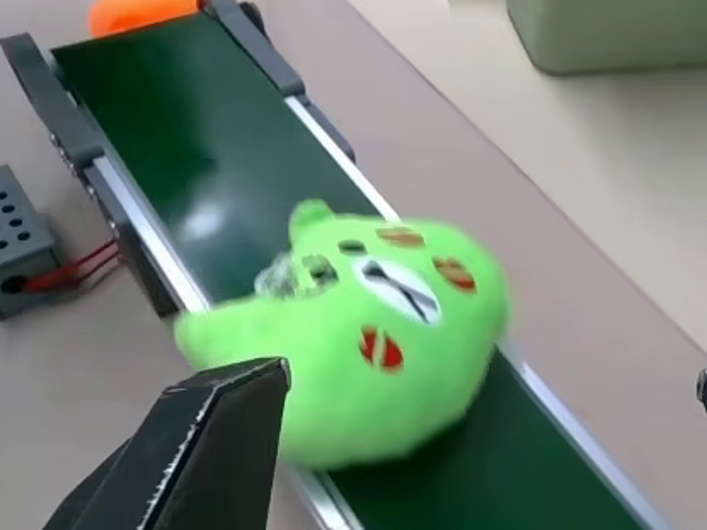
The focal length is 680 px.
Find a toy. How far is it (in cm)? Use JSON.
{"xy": [384, 314], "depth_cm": 20.1}
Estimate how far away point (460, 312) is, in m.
0.212
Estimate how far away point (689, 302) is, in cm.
36.0
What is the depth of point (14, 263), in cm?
27.6
